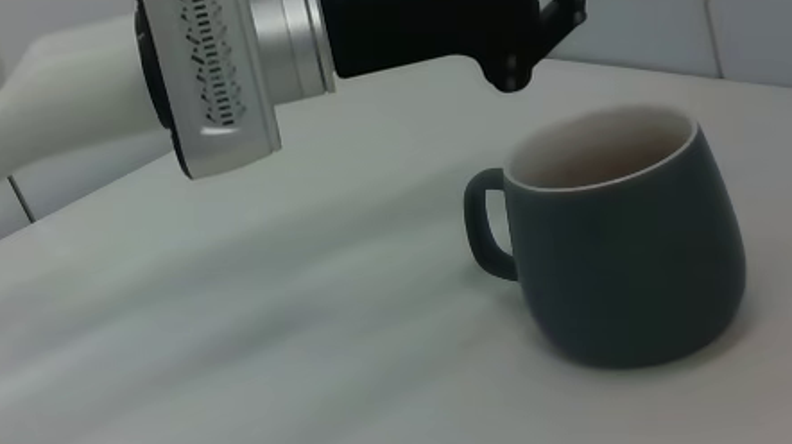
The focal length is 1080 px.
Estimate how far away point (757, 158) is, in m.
0.579
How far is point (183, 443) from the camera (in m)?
0.521
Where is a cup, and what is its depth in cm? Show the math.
Pixel: (629, 260)
Edge pixels: (566, 122), (648, 366)
Apparent size = sqrt((648 - 566)^2 + (366 - 122)^2) = 257 px
Actual size ≈ 11.2 cm
Distance from the camera = focal length * actual size / apparent size = 1080 * 11.2 / 257 = 47.1 cm
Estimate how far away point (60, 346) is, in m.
0.667
